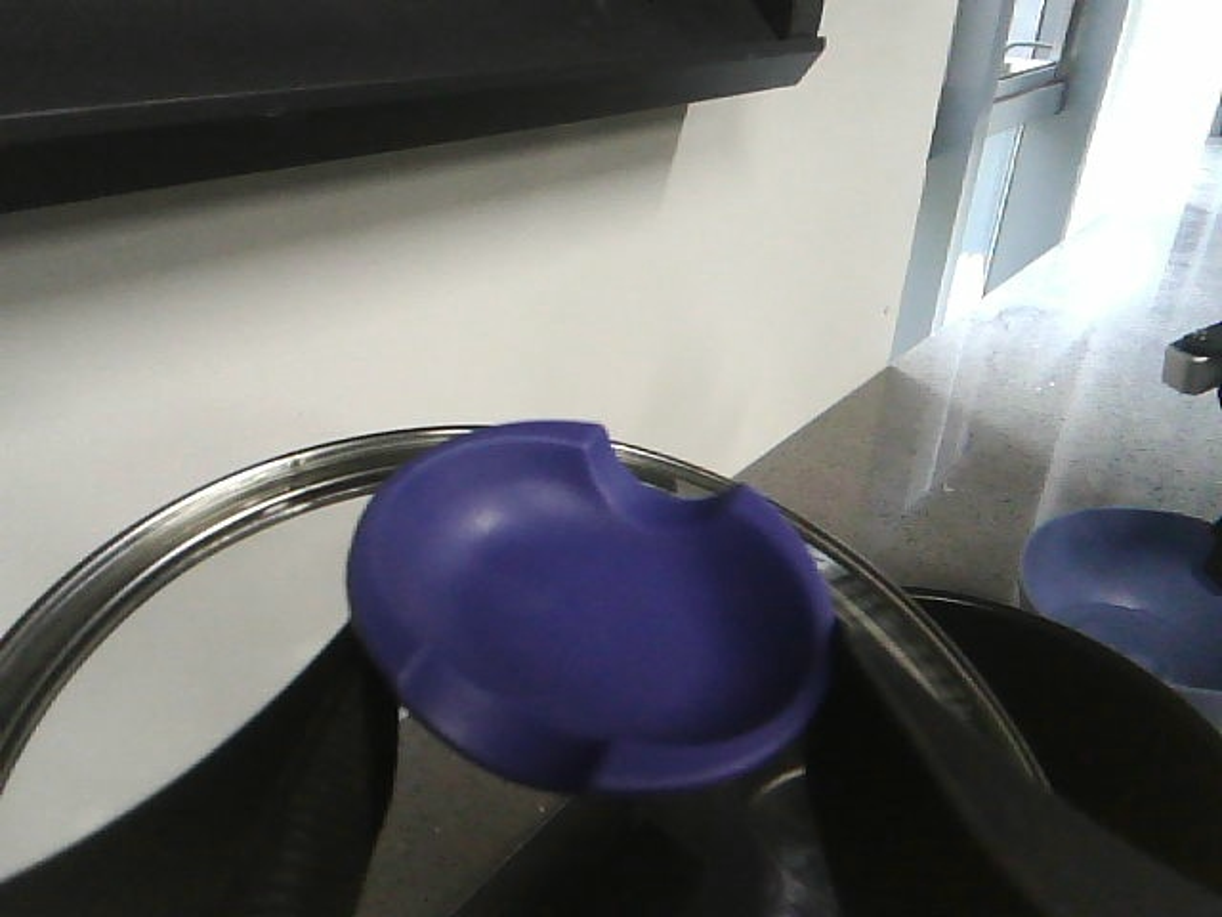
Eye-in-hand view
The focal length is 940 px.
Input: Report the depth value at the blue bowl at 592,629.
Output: 0.114 m
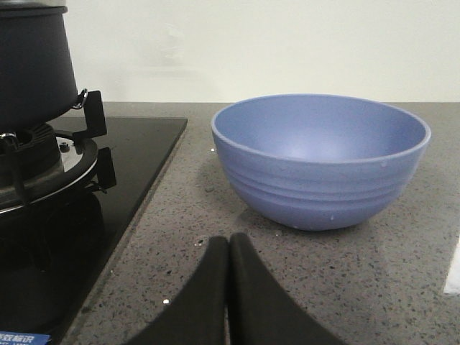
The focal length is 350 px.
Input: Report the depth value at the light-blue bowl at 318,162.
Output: 0.190 m
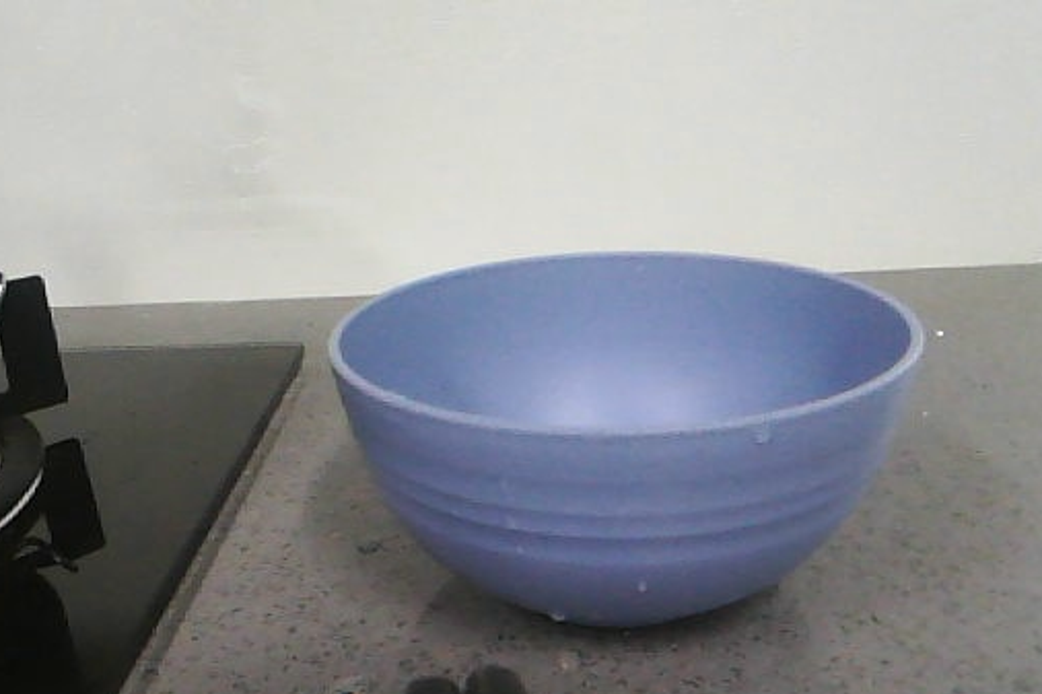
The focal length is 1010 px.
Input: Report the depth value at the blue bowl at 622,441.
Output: 0.190 m
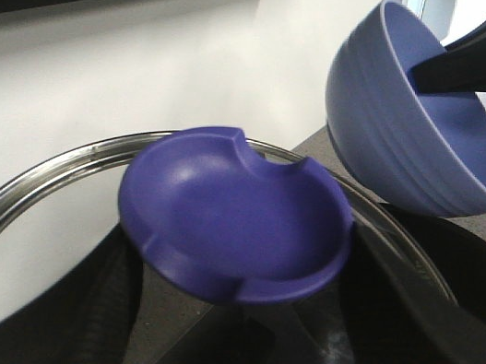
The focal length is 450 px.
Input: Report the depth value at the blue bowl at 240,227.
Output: 0.123 m
